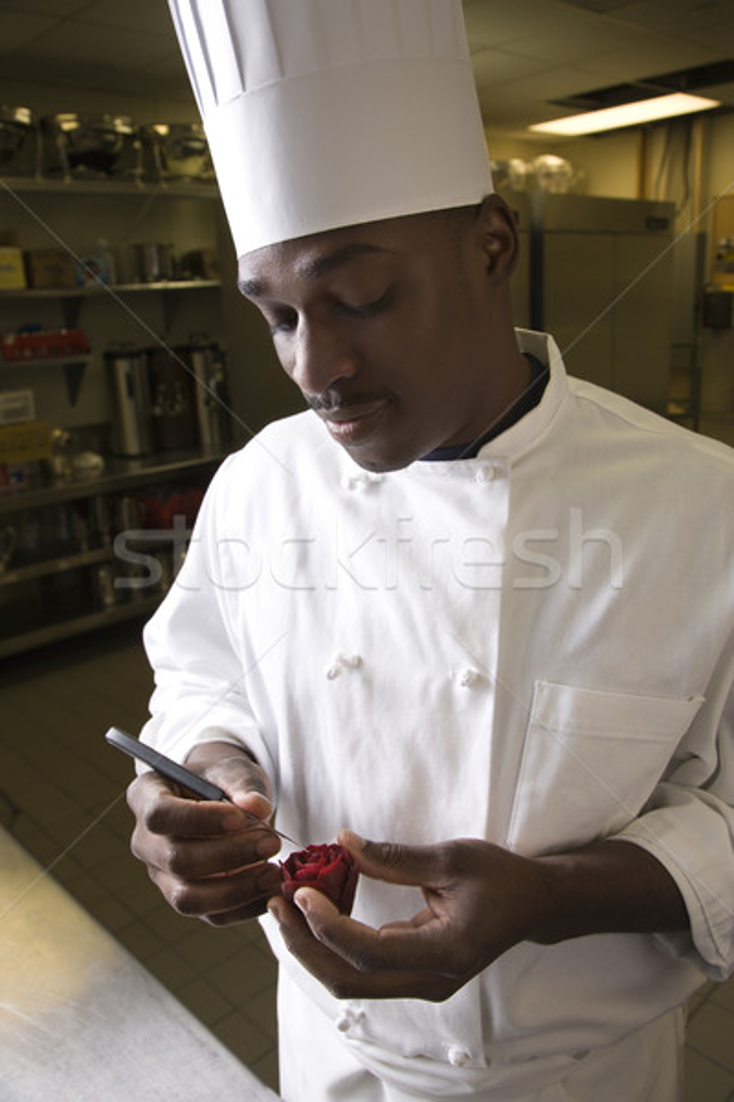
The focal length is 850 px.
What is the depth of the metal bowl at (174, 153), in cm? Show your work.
Edges: (146, 154), (210, 154)
Real span ≈ 30.8 cm
Span in the image = 210 - 146 = 64 px
Distance = focal length · real span / span in the image = 850 · 30.8 / 64 = 409.1 cm
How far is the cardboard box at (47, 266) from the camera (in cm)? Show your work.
Edges: (25, 269), (77, 269)
Real span ≈ 23.2 cm
Span in the image = 77 - 25 = 52 px
Distance = focal length · real span / span in the image = 850 · 23.2 / 52 = 379.2 cm
